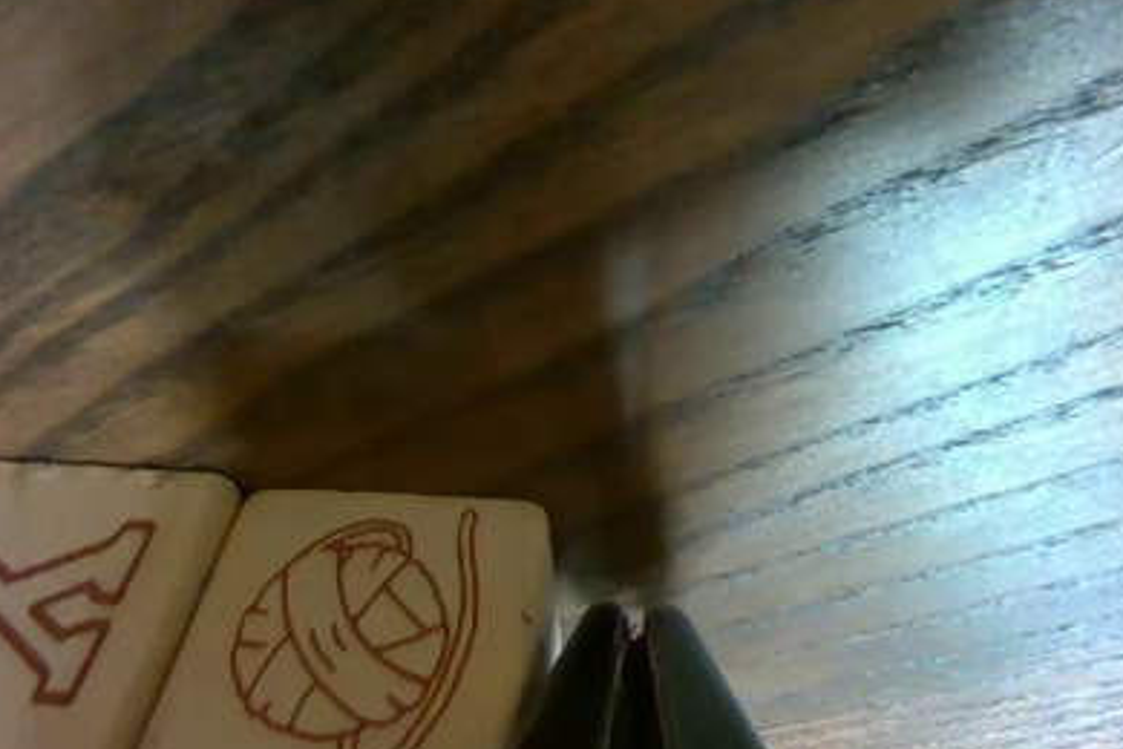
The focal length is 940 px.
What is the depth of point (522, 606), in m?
0.081
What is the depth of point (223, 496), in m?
0.087
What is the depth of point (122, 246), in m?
0.070
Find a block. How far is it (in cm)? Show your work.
Position in the image: (364, 649)
Edge pixels: (179, 658), (542, 672)
Apparent size = √((542 - 179)² + (672 - 658)²) = 363 px
Real size ≈ 3.1 cm
Depth = focal length · real size / apparent size = 940 · 3.1 / 363 = 8.0 cm
